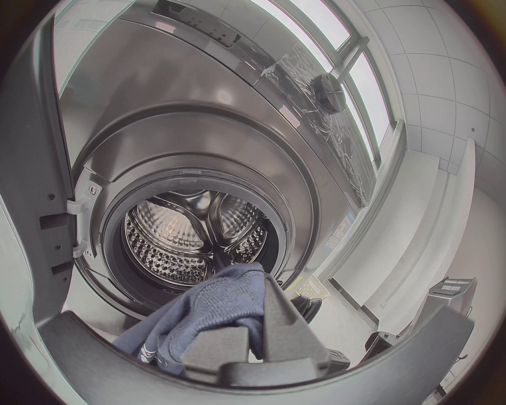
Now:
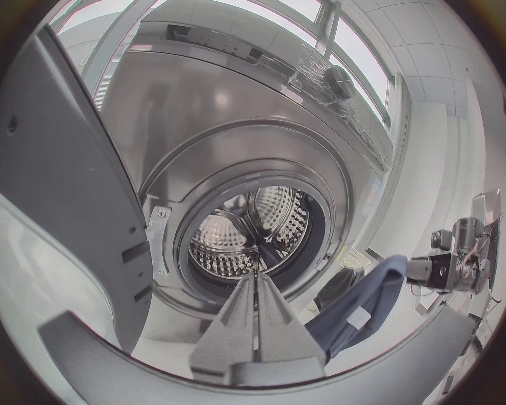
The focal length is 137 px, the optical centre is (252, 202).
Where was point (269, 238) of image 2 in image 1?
[227, 248]
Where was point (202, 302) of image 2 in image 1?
[128, 298]
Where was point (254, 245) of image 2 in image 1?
[210, 252]
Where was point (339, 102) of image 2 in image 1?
[322, 114]
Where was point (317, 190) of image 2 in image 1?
[273, 208]
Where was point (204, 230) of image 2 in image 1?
[158, 219]
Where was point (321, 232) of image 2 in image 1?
[274, 256]
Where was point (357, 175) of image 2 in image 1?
[327, 203]
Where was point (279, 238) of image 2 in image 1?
[238, 251]
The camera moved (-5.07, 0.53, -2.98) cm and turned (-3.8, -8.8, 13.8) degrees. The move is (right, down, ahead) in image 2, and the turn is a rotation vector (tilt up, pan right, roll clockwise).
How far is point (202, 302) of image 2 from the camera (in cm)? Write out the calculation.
Same point in image 1: (128, 298)
Lens distortion: too large to triangulate
Depth by eye: about 24.5 cm
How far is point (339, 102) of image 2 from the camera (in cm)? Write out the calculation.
Same point in image 1: (322, 114)
Lens distortion: too large to triangulate
Depth by eye: about 16.0 cm
